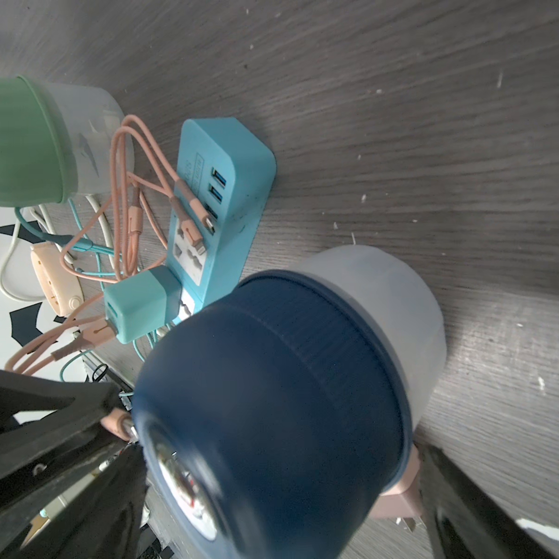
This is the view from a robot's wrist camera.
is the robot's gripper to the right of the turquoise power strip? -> Yes
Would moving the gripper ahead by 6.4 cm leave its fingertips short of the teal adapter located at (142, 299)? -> Yes
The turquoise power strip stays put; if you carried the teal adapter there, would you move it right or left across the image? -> Right
